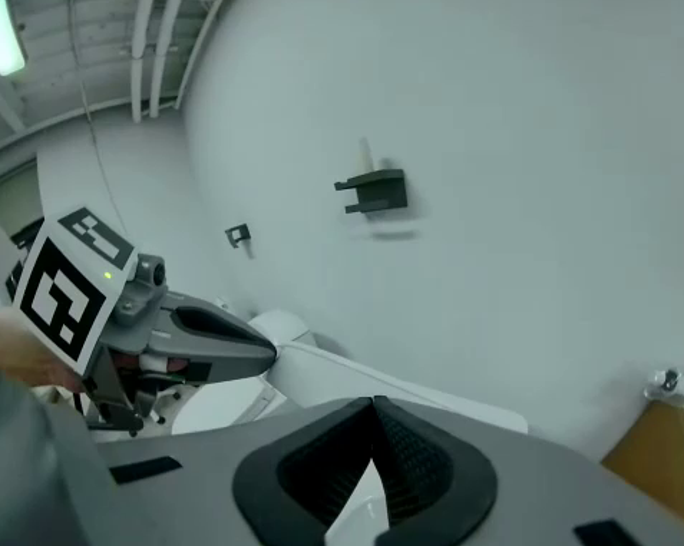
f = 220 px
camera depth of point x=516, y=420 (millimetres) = 352
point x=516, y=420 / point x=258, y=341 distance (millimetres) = 598
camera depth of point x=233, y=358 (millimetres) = 150
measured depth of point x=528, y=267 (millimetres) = 371
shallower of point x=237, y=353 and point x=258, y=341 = point x=237, y=353
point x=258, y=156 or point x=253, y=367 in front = point x=253, y=367
